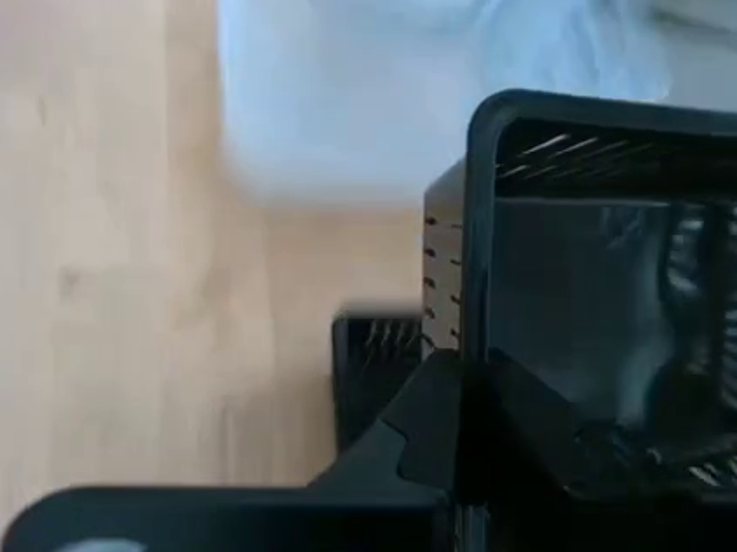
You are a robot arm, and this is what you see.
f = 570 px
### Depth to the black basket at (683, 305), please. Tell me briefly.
Estimated at 19.3cm.

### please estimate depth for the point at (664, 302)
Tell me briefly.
Around 19.2cm.

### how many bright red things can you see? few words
none in view

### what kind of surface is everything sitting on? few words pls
light wood-look surface

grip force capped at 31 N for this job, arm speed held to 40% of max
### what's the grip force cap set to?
The grip force is capped at 31 N.

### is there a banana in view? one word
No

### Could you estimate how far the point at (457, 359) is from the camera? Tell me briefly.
Around 9.7cm.

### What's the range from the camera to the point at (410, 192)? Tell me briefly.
Approximately 33.9cm.

